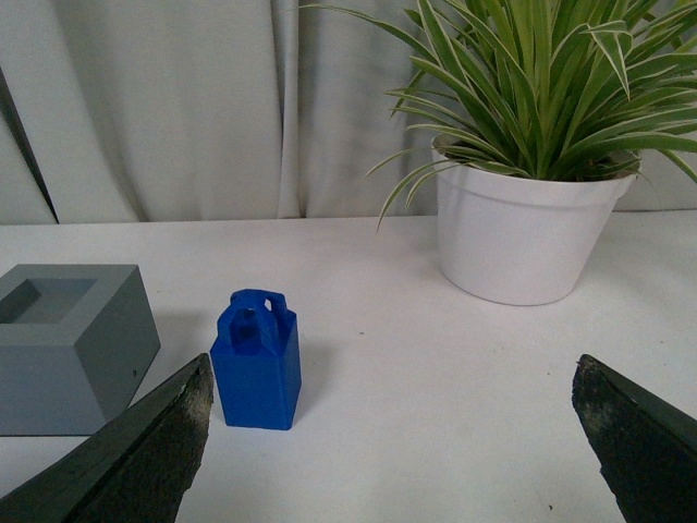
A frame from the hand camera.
Estimate depth: point (391, 360). (in m)
0.353
Estimate depth: the green plant near (545, 88). (in m)
0.330
Estimate depth: point (175, 454). (in m)
0.081
Estimate depth: point (350, 449). (in m)
0.281
